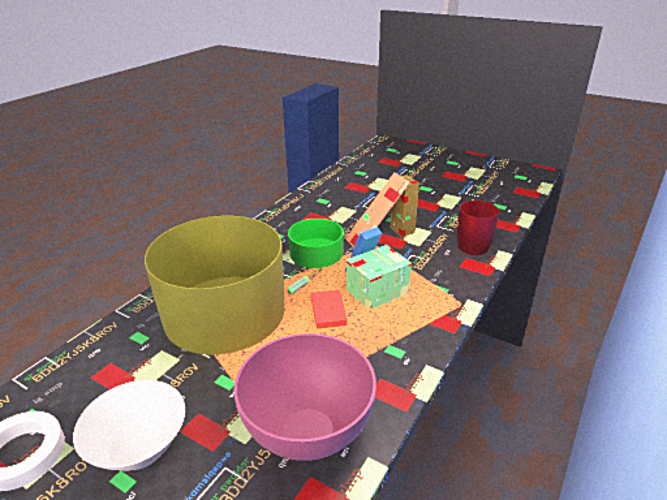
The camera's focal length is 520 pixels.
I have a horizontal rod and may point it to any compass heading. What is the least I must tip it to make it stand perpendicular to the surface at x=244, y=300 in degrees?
approx. 1°
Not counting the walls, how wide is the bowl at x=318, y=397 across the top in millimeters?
approx. 188 millimeters
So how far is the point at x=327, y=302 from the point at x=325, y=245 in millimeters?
approx. 149 millimeters
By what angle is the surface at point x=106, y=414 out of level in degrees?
approx. 58°
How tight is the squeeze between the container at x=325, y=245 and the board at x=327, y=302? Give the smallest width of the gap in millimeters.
approx. 102 millimeters
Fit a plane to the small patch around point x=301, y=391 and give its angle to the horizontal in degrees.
approx. 44°
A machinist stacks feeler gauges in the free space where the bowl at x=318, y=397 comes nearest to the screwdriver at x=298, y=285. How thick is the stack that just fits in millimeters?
approx. 244 millimeters
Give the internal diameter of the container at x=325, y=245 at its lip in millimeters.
approx. 117 millimeters
